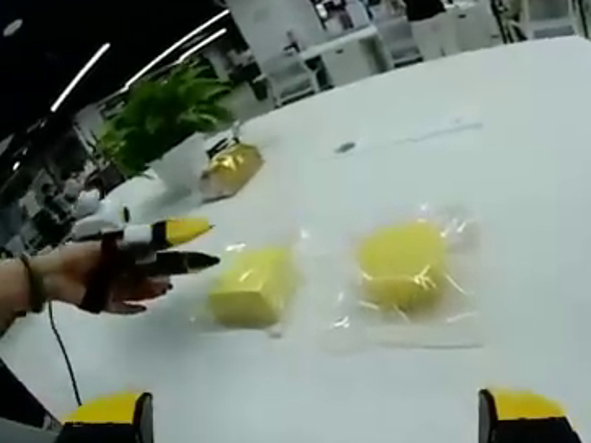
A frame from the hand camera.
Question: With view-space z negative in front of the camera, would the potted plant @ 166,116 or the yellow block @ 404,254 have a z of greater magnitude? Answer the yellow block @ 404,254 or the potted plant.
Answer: the potted plant

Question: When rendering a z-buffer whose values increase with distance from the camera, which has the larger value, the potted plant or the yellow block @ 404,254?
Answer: the potted plant

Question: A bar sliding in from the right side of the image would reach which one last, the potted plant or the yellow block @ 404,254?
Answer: the potted plant

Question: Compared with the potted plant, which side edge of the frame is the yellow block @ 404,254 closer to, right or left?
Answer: right

